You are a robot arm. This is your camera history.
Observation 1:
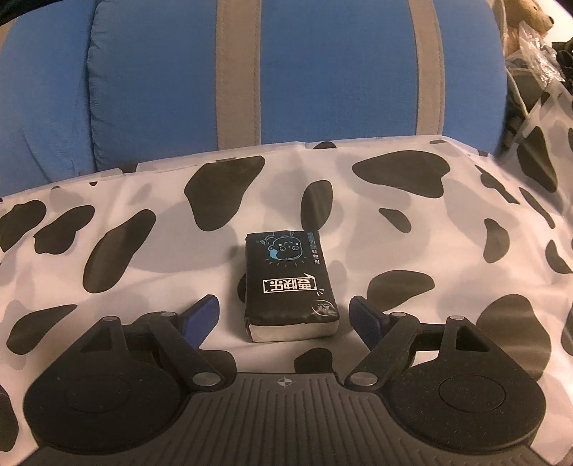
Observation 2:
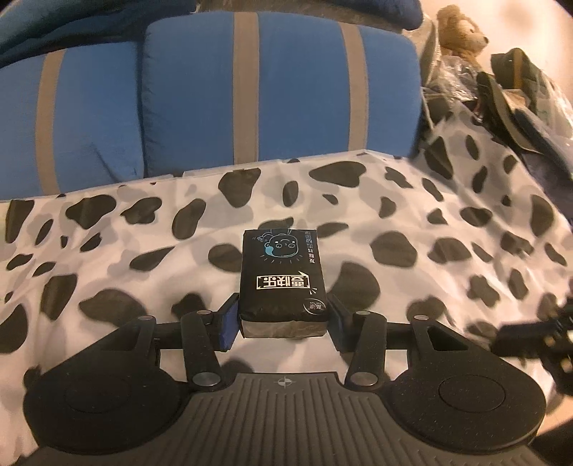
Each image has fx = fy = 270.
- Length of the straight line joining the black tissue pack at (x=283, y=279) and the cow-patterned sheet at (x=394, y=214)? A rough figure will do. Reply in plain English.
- 32cm
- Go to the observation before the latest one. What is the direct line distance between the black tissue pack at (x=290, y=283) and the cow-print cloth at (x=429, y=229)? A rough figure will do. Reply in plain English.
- The distance is about 12cm.
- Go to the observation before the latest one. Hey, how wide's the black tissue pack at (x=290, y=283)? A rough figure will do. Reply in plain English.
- I'd say 5cm.
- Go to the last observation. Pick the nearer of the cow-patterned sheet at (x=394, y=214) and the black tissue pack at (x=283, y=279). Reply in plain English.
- The black tissue pack is nearer.
